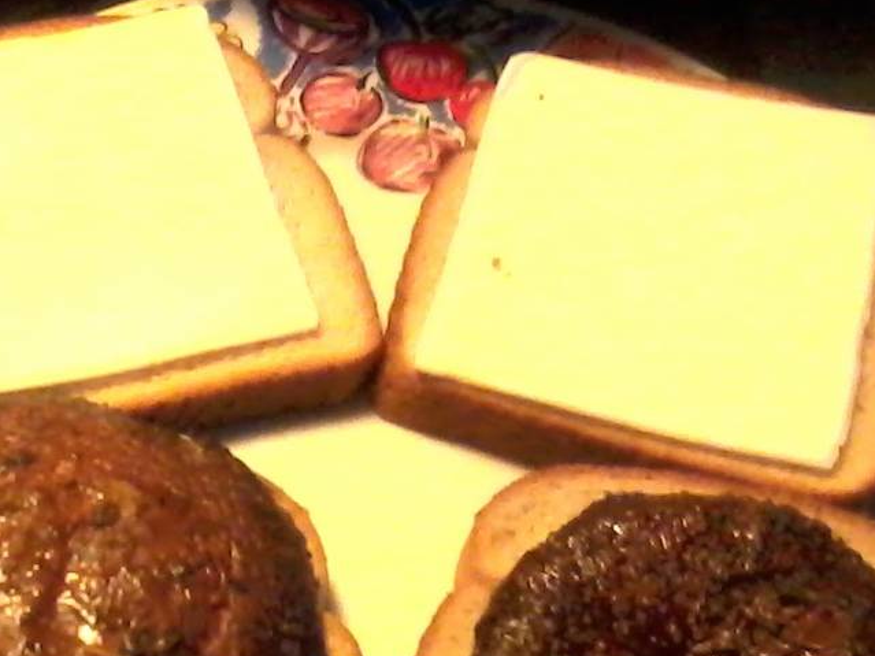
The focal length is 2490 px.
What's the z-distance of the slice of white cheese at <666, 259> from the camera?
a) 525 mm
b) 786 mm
a)
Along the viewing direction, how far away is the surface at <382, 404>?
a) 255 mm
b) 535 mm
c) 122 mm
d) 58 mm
b)
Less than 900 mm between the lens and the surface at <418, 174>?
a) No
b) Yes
b)
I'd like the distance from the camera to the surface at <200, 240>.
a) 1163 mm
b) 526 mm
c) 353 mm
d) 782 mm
b)
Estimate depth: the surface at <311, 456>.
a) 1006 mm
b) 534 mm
b)
